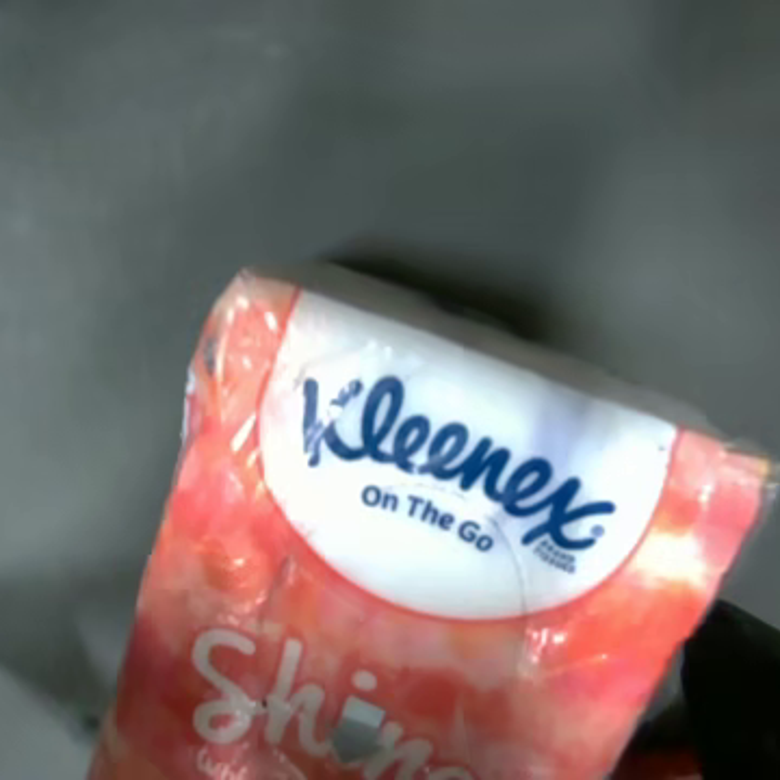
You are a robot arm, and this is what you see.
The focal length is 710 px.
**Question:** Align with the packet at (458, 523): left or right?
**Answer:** Right.

